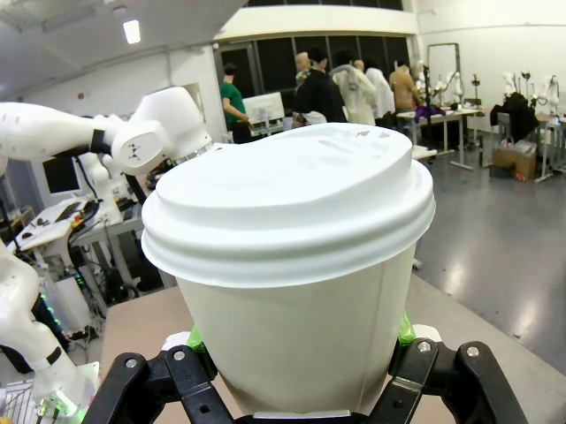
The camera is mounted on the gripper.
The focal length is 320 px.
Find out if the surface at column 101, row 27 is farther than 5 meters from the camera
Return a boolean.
False
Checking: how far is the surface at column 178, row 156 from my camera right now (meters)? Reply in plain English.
Relative to the camera, the surface at column 178, row 156 sits at a depth of 0.55 meters.
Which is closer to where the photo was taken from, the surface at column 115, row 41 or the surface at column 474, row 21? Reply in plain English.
Comparing the surface at column 115, row 41 with the surface at column 474, row 21, the nearer to the camera is the surface at column 115, row 41.
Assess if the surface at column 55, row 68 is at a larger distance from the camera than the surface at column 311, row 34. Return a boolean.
False
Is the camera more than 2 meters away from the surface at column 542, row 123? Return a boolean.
True
